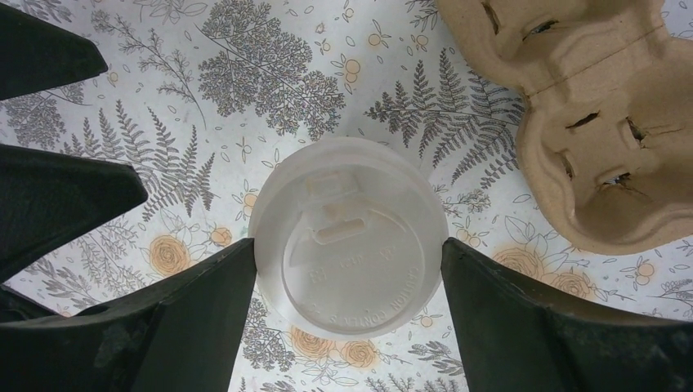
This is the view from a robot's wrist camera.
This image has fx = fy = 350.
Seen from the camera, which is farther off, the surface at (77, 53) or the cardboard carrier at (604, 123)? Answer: the cardboard carrier at (604, 123)
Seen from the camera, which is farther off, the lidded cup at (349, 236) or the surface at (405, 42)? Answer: the surface at (405, 42)
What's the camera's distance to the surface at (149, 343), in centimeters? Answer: 7.2 cm
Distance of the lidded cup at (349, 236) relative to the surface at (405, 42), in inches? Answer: 6.6 in
